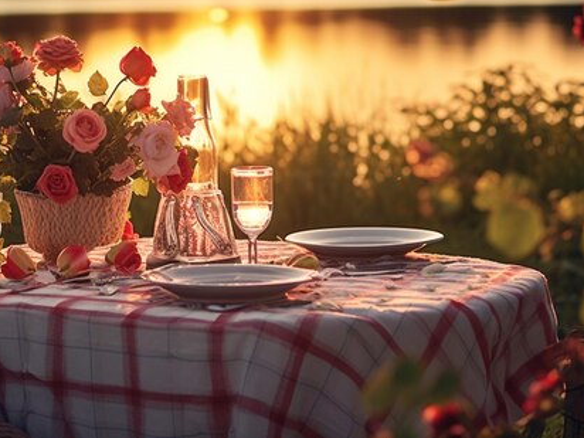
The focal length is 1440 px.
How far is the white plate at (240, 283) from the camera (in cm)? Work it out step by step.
Edge pixels: (145, 278), (314, 278)
Actual size ≈ 36.2 cm
Size in the image = 314 - 145 = 169 px
Distance = focal length · actual size / size in the image = 1440 · 36.2 / 169 = 308.4 cm
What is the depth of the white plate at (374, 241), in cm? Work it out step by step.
Edge pixels: (285, 239), (442, 239)
Actual size ≈ 39.1 cm
Size in the image = 442 - 285 = 157 px
Distance = focal length · actual size / size in the image = 1440 · 39.1 / 157 = 358.6 cm
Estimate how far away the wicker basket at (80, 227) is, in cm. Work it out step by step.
Edge pixels: (15, 200), (132, 194)
Actual size ≈ 28.8 cm
Size in the image = √((132 - 15)² + (200 - 194)²) = 117 px
Distance = focal length · actual size / size in the image = 1440 · 28.8 / 117 = 354.5 cm
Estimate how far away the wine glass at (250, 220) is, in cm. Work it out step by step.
Edge pixels: (252, 166), (252, 263)
Actual size ≈ 22.5 cm
Size in the image = 263 - 166 = 97 px
Distance = focal length · actual size / size in the image = 1440 · 22.5 / 97 = 334.0 cm
